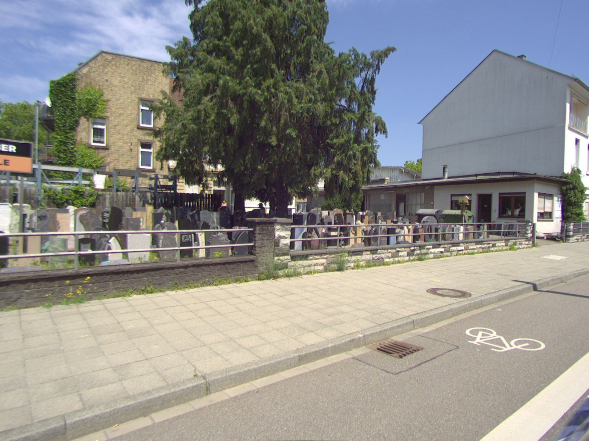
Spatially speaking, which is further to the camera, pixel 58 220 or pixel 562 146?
pixel 562 146

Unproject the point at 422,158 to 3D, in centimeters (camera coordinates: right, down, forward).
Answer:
(1243, -575, 3494)

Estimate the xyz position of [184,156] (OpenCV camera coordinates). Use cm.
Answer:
(-416, -234, 1402)

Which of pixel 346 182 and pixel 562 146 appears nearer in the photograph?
pixel 346 182

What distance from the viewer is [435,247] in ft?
35.2

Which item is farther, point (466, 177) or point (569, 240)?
point (466, 177)

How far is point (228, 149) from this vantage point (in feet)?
38.8

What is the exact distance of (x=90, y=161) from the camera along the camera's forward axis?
26.5 meters

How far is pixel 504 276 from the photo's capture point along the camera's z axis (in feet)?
26.8

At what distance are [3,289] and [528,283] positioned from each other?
8.98m

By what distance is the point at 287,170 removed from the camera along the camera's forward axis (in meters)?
12.3

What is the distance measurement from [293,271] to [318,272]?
2.25 feet

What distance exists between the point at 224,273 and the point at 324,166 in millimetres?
6506

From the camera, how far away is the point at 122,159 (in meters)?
27.4

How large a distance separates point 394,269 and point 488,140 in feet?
81.9

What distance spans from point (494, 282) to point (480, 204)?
23.4 meters

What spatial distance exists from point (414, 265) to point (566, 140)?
2145 centimetres

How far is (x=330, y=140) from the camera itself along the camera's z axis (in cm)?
1154

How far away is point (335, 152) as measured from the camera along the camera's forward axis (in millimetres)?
11681

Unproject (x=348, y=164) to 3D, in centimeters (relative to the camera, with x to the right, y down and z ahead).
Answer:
(175, -173, 1172)

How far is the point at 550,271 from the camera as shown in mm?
9210

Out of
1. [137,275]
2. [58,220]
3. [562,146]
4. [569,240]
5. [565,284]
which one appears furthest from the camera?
[562,146]

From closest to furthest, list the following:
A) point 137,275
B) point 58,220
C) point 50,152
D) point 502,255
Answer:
point 137,275 < point 58,220 < point 502,255 < point 50,152
